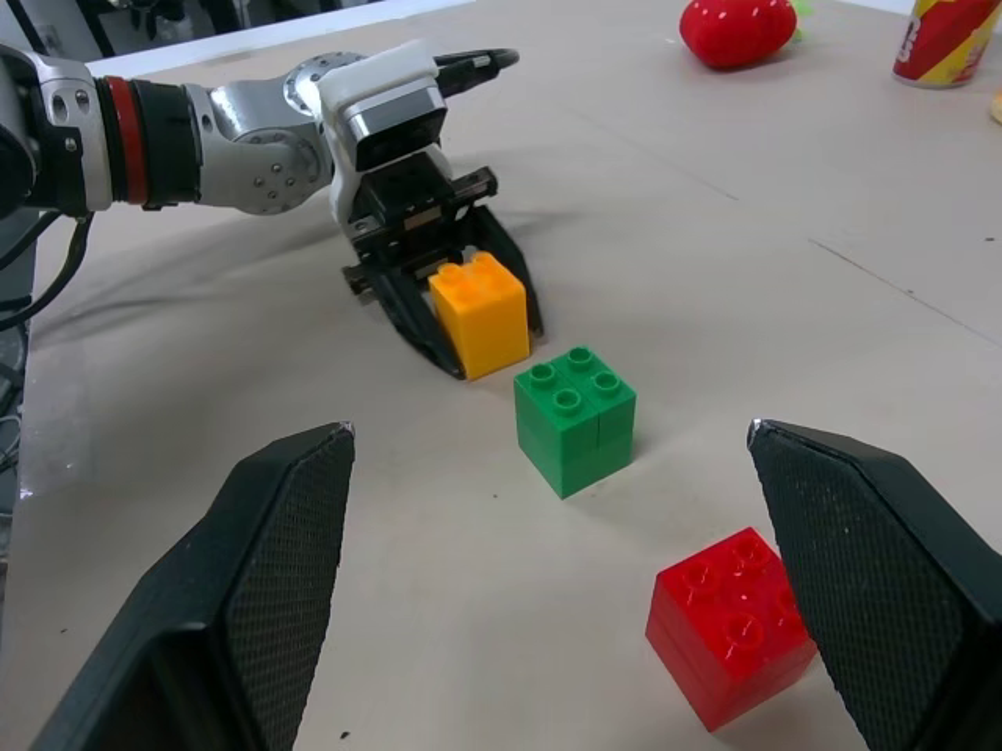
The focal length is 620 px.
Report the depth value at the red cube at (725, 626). I'd say 14.5 centimetres.
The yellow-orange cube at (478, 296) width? Just about 3.6 centimetres.
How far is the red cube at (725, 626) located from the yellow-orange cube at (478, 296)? I get 15.5 centimetres.
